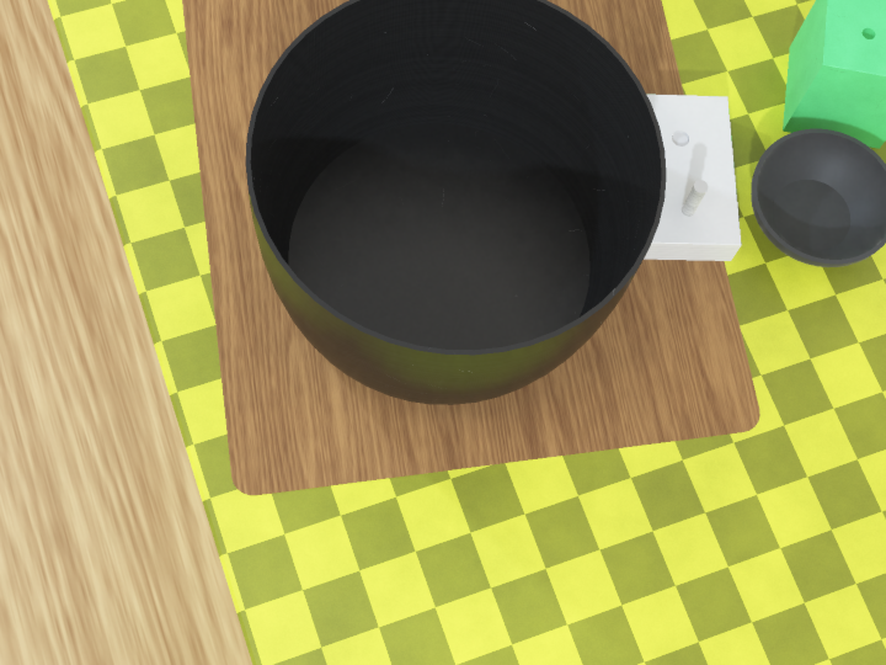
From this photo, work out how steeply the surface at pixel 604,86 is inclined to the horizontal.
89 degrees
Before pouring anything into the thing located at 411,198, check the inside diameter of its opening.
21 centimeters
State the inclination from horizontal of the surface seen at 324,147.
74 degrees
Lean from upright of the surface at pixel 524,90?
9 degrees
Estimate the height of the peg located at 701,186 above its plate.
3 centimeters
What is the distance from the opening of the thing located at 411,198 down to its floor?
13 centimeters
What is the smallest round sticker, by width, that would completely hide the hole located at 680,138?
1 centimeter
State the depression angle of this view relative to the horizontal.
69 degrees
